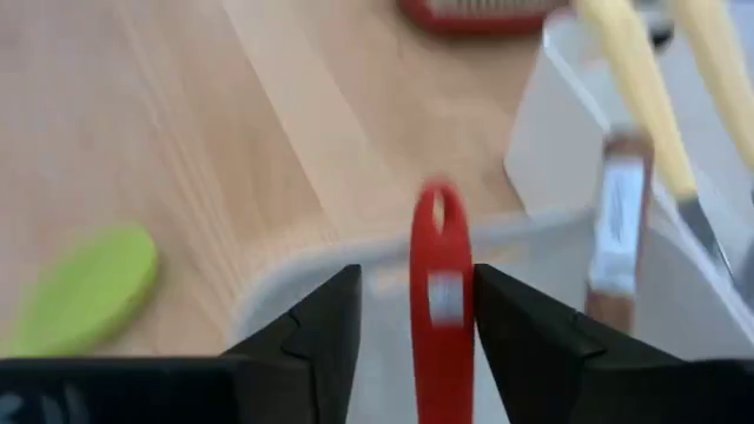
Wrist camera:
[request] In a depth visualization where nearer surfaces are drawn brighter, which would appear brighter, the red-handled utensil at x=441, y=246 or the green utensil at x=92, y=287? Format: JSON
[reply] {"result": "the red-handled utensil"}
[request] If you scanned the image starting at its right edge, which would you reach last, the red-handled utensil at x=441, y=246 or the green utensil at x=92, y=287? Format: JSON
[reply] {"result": "the green utensil"}
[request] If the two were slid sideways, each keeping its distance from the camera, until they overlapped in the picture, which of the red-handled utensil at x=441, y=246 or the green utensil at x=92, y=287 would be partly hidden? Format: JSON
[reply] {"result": "the green utensil"}
